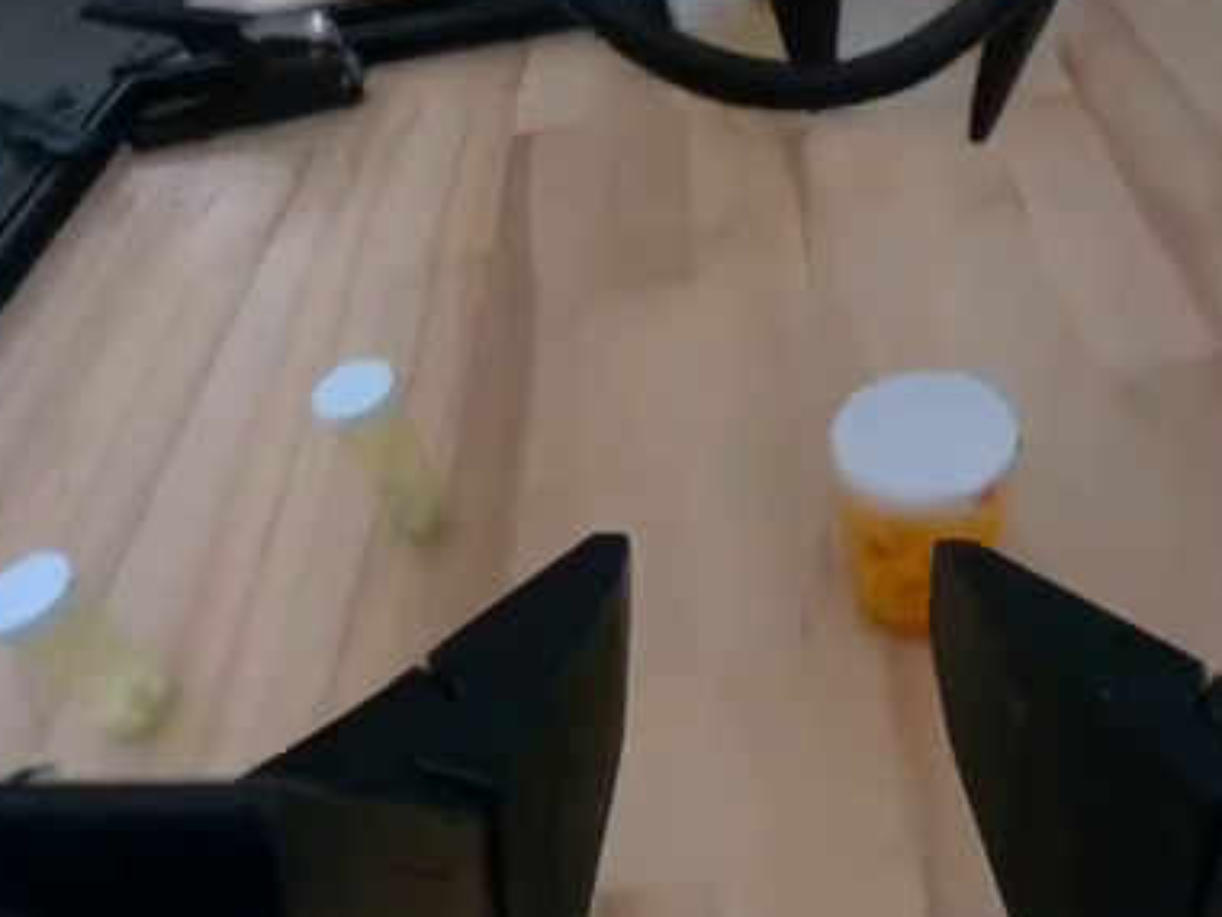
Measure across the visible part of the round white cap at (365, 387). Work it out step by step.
Actual size: about 2.5 cm
Edges: (314, 405), (393, 378)
Apparent size = sqrt((393 - 314)^2 + (405 - 378)^2) = 83 px
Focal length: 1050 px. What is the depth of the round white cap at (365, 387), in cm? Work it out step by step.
Depth = focal length * actual size / apparent size = 1050 * 2.5 / 83 = 31.6 cm
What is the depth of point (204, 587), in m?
0.35
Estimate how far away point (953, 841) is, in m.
0.25
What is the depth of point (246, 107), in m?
0.59
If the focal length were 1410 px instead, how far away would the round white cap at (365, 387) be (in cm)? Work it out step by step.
Depth = focal length * actual size / apparent size = 1410 * 2.5 / 83 = 42.5 cm
